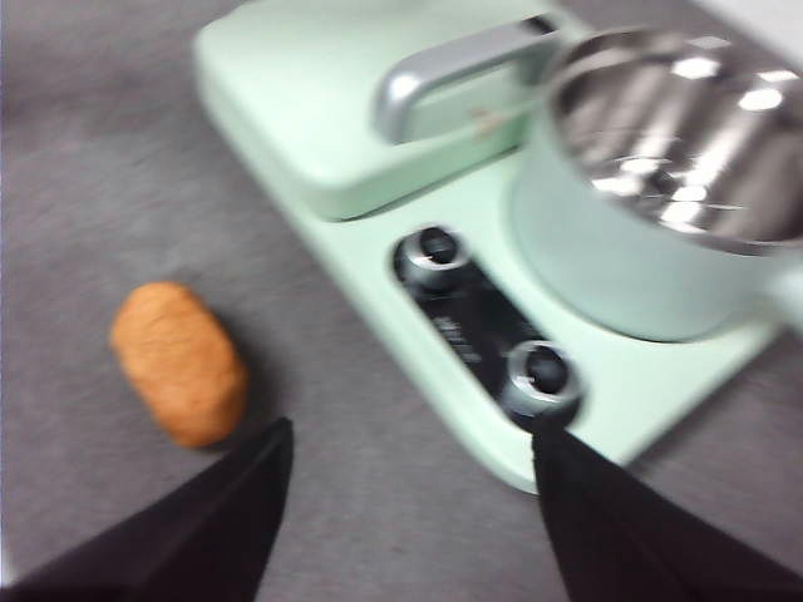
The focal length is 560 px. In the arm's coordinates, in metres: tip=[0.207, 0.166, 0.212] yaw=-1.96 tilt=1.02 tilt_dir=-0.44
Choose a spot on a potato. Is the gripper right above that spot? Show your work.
Potato: at (180, 361)
Where the gripper would land: (371, 597)
Gap right in the picture ~ -0.104 m
Gap up in the picture ~ 0.095 m
Picture right, in the arm's axes = (cos(yaw), sin(yaw)) = (cos(-1.96), sin(-1.96)) = (-0.379, -0.925)
Picture up, in the arm's axes = (-sin(yaw), cos(yaw)) = (0.925, -0.379)
Move = gap right * picture right + gap up * picture up = -0.104 * (-0.379, -0.925) + 0.095 * (0.925, -0.379) = (0.127, 0.060) m
Target = tip + move = (0.207, 0.166) + (0.127, 0.060) = (0.334, 0.226) m
Distance to move = sqrt(0.127**2 + 0.060**2) = 0.140 m
Lined up (within 0.02 m)? 0.140 >= 0.02, so no
